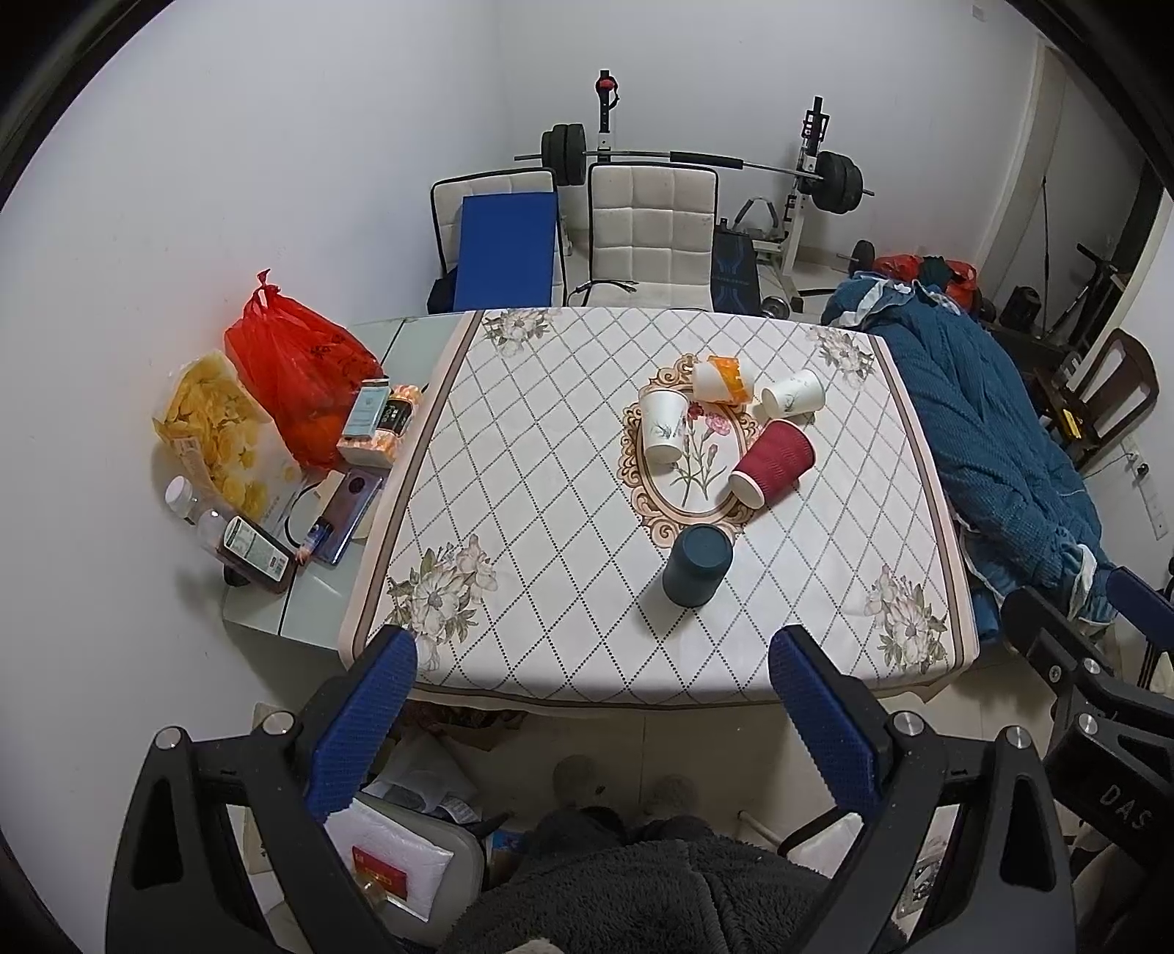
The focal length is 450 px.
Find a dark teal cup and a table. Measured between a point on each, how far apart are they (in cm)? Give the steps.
Dark teal cup: pixel (698, 565), depth ≈ 44.0 cm
Table: pixel (513, 470), depth ≈ 63.4 cm
Offset in the image plane ≈ 24.2 cm
Depth offset = 63.4 - 44.0 = 19.4 cm
Straight-line distance = √(offset in the image plane² + depth offset²) = √(24.2² + 19.4²) = 31.0 cm
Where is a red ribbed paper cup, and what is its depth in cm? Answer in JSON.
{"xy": [773, 464], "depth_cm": 54.2}
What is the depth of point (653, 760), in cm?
101.4
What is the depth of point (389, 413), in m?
0.635
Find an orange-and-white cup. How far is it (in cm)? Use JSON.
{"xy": [723, 378], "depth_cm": 62.8}
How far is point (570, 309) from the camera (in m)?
0.821
